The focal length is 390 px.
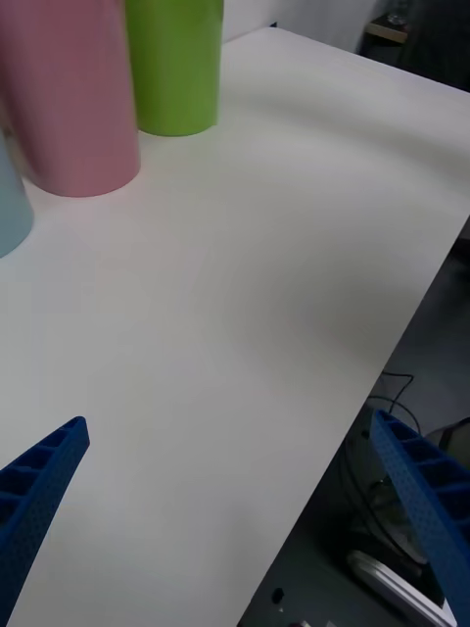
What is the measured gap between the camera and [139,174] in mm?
530

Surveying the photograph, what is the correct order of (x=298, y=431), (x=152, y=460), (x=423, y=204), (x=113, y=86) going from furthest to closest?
(x=423, y=204) > (x=113, y=86) > (x=298, y=431) > (x=152, y=460)

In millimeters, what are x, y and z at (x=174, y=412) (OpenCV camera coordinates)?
(-51, 84, 331)

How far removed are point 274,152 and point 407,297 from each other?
0.313 metres

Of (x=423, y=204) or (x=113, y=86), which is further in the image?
(x=423, y=204)

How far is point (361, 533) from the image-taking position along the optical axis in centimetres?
71.4

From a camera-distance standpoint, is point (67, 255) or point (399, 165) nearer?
point (67, 255)

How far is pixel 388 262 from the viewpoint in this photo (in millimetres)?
461

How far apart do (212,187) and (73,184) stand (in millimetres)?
177

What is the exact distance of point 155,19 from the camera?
1.518 feet

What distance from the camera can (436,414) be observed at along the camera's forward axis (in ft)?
3.801

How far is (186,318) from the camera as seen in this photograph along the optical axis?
39.1 centimetres

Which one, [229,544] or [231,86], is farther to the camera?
[231,86]

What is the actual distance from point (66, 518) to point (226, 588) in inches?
4.89

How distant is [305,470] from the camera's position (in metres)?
0.307

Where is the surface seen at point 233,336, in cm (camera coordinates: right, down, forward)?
(0.0, 2.1, 38.2)

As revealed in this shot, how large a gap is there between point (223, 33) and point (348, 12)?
2.360ft

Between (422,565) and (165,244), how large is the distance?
693 millimetres

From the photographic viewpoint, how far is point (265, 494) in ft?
0.969

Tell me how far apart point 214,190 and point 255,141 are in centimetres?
14.8

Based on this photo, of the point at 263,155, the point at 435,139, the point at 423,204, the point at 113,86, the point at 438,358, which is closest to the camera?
the point at 113,86

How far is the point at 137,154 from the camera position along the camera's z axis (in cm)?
51.6

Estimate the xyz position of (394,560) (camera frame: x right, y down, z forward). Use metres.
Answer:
(0.286, 0.438, 0.680)
